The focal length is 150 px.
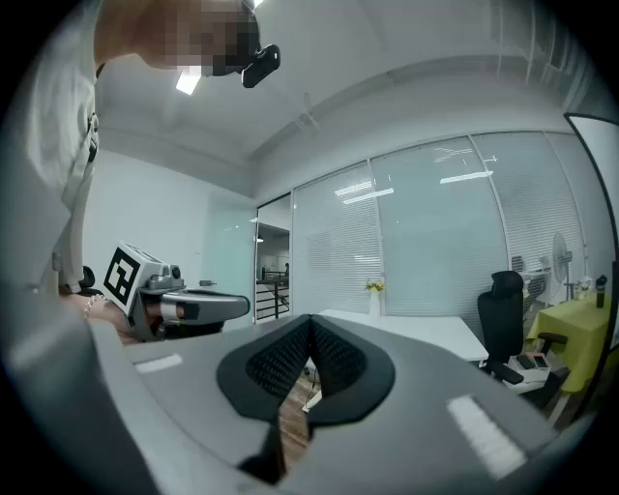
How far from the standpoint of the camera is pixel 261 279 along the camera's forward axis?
8.758 ft

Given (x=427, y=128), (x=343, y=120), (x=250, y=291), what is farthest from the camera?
(x=250, y=291)

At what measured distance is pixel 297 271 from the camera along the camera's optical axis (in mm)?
1799

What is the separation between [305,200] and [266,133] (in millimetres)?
1499

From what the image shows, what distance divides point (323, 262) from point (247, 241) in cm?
147.2

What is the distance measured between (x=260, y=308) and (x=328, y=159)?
2.876 metres

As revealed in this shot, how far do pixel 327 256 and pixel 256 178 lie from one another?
2255mm

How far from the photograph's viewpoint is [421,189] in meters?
1.082

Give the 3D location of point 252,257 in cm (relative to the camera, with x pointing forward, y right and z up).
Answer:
(242.0, -99.4, -23.3)

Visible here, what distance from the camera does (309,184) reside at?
1.889m

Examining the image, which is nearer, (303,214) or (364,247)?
(364,247)

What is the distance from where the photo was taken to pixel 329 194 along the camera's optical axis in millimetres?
1682

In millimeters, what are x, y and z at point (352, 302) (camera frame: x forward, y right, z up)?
(1336, 408, -563)

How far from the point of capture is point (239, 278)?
2.171 m

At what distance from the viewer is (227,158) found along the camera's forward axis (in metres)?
2.267

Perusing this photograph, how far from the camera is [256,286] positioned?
2531 mm

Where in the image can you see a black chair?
[503, 320]
